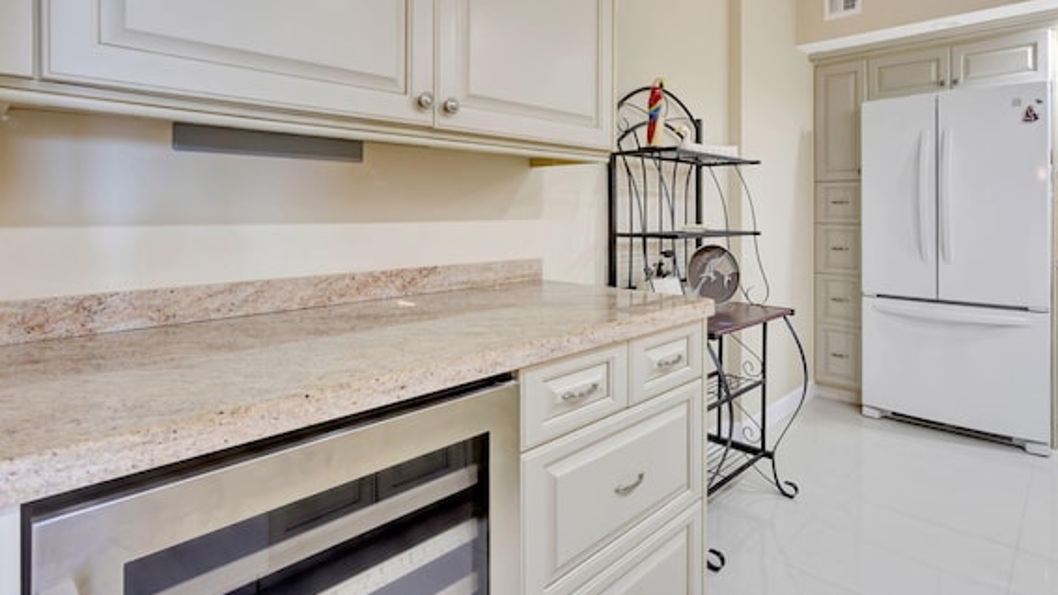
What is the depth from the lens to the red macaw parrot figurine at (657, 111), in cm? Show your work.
Edges: (657, 78), (654, 146)
Real span across the line of sight ≈ 23.9 cm
Span in pixels = √((657 - 654)² + (146 - 78)²) = 68 px
Focal length ≈ 570 px
Depth = focal length × real span / span in pixels = 570 × 23.9 / 68 = 200.3 cm
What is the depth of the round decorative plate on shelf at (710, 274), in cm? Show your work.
Edges: (716, 244), (716, 304)
Real span across the line of sight ≈ 23.6 cm
Span in pixels = 304 - 244 = 60 px
Depth = focal length × real span / span in pixels = 570 × 23.6 / 60 = 224.2 cm
